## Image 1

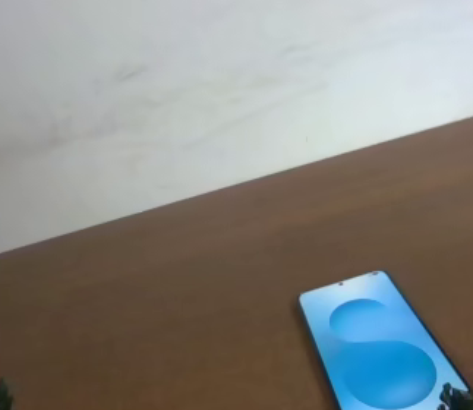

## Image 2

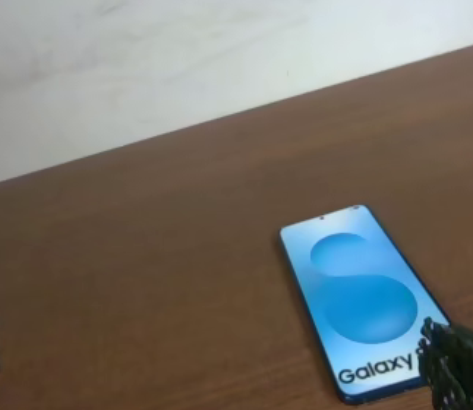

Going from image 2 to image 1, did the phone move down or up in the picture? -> down
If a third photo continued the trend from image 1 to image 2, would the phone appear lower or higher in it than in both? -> higher
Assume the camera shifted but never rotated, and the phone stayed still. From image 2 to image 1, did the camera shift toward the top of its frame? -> yes
